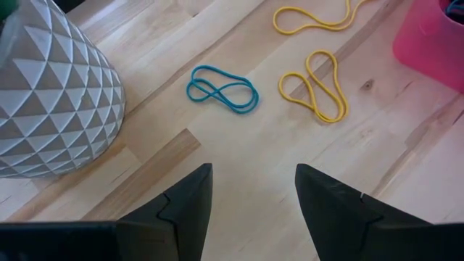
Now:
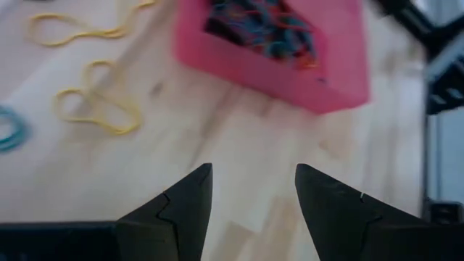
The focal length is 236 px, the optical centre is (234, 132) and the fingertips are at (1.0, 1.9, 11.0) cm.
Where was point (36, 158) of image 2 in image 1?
[259, 126]
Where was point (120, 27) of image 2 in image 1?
[343, 21]
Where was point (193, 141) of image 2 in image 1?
[398, 148]
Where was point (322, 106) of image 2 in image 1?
out of view
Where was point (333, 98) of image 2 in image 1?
out of view
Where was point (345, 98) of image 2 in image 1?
out of view
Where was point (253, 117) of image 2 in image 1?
out of view
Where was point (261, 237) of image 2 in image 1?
out of view
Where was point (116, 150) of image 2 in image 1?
[319, 136]
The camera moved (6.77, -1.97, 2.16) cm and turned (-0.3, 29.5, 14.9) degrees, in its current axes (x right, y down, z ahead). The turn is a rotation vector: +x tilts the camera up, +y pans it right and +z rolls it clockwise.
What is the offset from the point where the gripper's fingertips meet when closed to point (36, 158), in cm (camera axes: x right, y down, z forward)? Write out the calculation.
Same point in image 1: (259, 126)
Lens distortion: small
With the camera's turn undone = (259, 126) rotated by (0.3, -29.5, -14.9) degrees = (130, 134)
Disparity in x = 130 - 36 = 94 px
Pixels from centre = 130 - 234 = -104 px
Depth = (focal length · move right - pixels from centre · move ahead) / disparity = (236 · 6.77 - (-104) · 2.16) / 94 = (1597.72 - (-224.64)) / 94 = 1822.36 / 94 = 19.4 cm
Right of the camera ≈ -16.5 cm
Down from the camera ≈ 2.1 cm
Offset = (right, down, depth) - fingertips = (-16.5, 2.1, 19.4) - (1.0, 1.9, 11.0) = (-17.5, 0.2, 8.4) cm
Between the fingers? no
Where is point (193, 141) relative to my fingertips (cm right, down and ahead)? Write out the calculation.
Same point in image 1: (398, 148)
Lens distortion: small
With the camera's turn undone = (398, 148) rotated by (0.3, -29.5, -14.9) degrees = (256, 123)
Disparity in x = 256 - 193 = 63 px
Pixels from centre = 256 - 234 = 22 px
Depth = (focal length · move right - pixels from centre · move ahead) / disparity = (236 · 6.77 - 22 · 2.16) / 63 = (1597.72 - 47.52) / 63 = 1550.2 / 63 = 24.6 cm
Right of the camera ≈ -4.2 cm
Down from the camera ≈ 0.8 cm
Offset = (right, down, depth) - fingertips = (-4.2, 0.8, 24.6) - (1.0, 1.9, 11.0) = (-5.2, -1.1, 13.6) cm
Between the fingers? no
